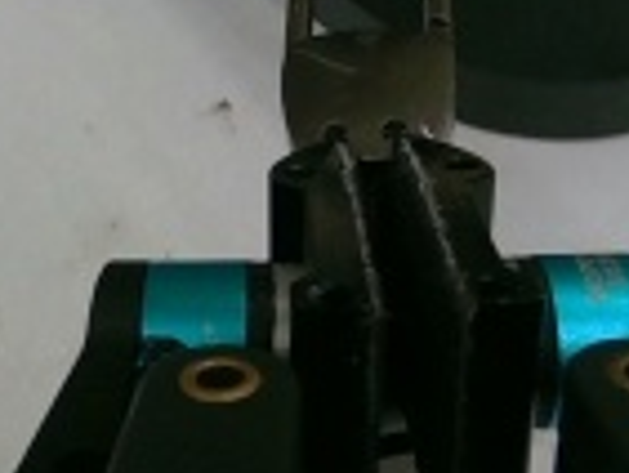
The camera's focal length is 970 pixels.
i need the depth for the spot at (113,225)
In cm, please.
29 cm.
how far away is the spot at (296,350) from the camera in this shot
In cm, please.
8 cm.
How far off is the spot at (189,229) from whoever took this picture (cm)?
28 cm.
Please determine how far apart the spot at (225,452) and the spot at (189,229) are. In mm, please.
221 mm.
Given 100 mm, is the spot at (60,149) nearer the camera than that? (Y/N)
N.
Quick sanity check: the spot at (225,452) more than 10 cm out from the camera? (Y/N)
N.
